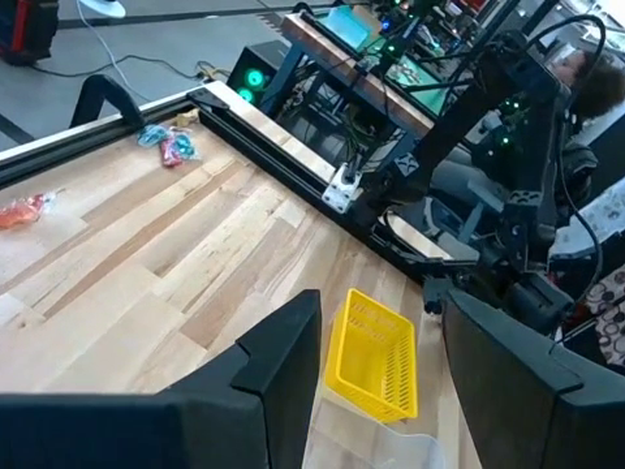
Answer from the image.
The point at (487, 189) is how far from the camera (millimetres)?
The camera is 1958 millimetres from the point at (487, 189).
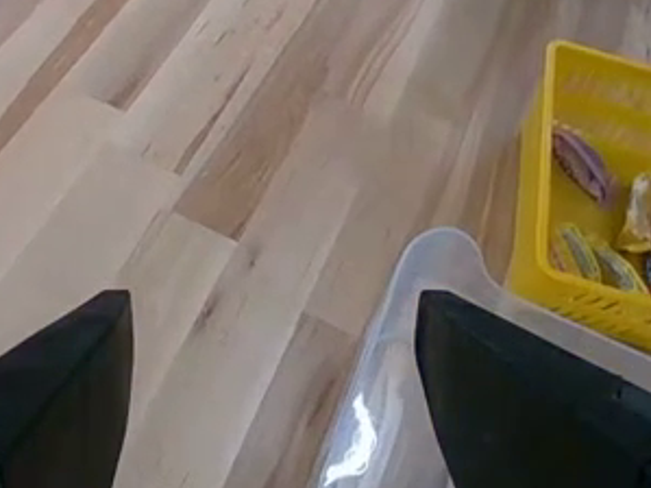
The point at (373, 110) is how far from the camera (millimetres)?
The camera is 422 millimetres from the point at (373, 110).
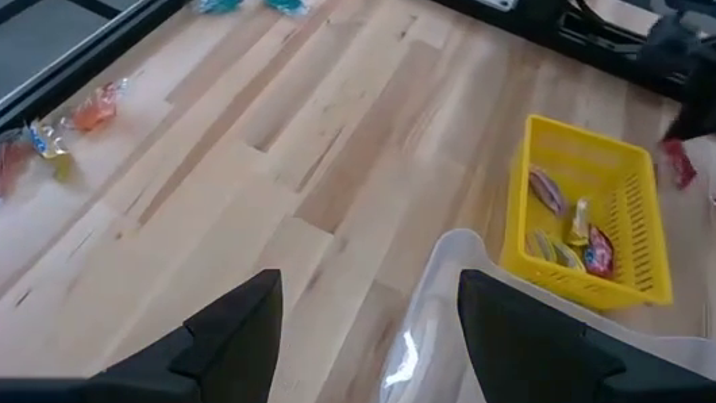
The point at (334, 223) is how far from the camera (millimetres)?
The camera is 364 millimetres from the point at (334, 223).
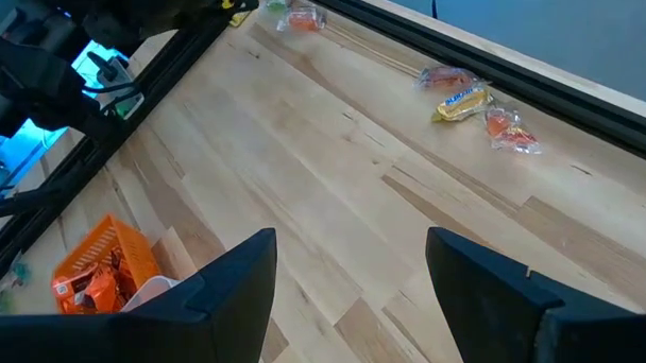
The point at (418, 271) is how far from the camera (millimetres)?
The camera is 305 millimetres from the point at (418, 271).
